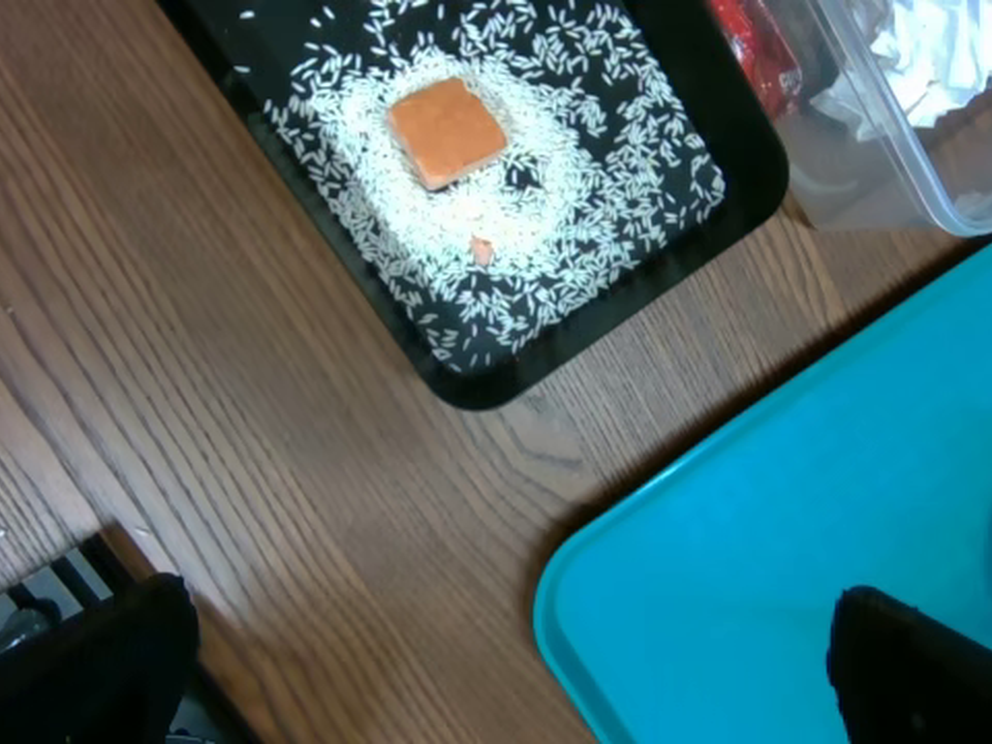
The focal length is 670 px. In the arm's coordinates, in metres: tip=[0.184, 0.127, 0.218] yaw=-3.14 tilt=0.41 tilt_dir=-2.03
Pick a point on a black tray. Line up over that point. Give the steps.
Black tray: at (230, 42)
Where the gripper would land: (422, 400)
Gap right in the image ≈ -0.082 m
Gap up in the image ≈ 0.155 m
Image right, in the arm's axes = (cos(yaw), sin(yaw)) = (cos(-3.14), sin(-3.14)) = (-1.000, -0.002)
Image up, in the arm's axes = (-sin(yaw), cos(yaw)) = (0.002, -1.000)
Move = gap right × image right + gap up × image up = -0.082 × (-1.000, -0.002) + 0.155 × (0.002, -1.000) = (0.082, -0.155) m
Target = tip + move = (0.184, 0.127) + (0.082, -0.155) = (0.266, -0.028) m
Length of the move = √(0.082² + (-0.155)²) = 0.175 m
Lined up already (within 0.02 m)? 0.175 ≥ 0.02, so no
